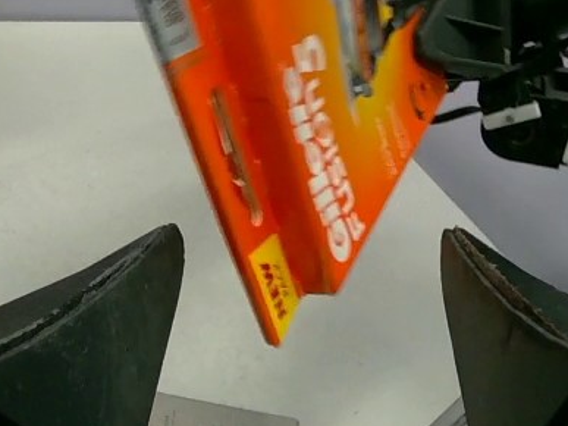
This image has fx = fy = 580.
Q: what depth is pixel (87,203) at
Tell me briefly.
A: Roughly 62.2 centimeters from the viewpoint.
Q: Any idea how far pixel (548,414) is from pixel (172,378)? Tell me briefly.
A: About 49.5 centimeters, straight-line.
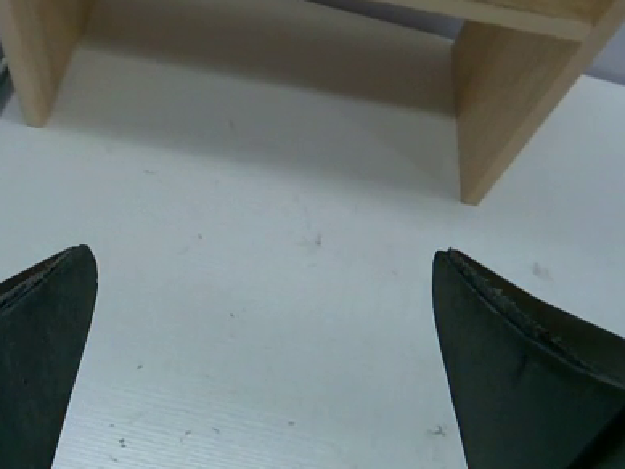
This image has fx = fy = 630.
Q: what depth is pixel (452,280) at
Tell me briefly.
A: Roughly 13.4 centimeters from the viewpoint.
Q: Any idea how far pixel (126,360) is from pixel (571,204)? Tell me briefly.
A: About 41.6 centimeters, straight-line.
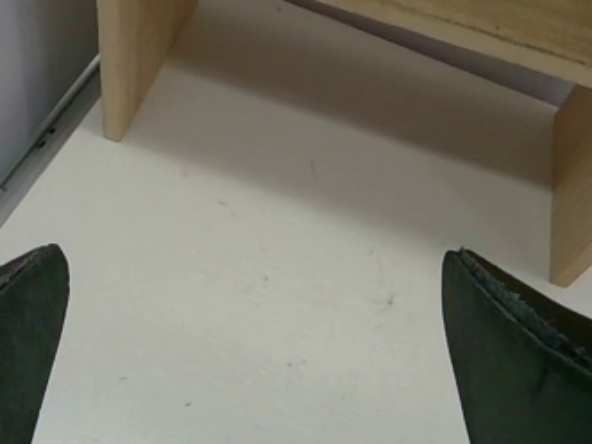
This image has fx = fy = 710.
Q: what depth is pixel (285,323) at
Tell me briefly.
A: Roughly 51.7 centimeters from the viewpoint.
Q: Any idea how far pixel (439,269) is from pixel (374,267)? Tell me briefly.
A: About 5.4 centimeters, straight-line.
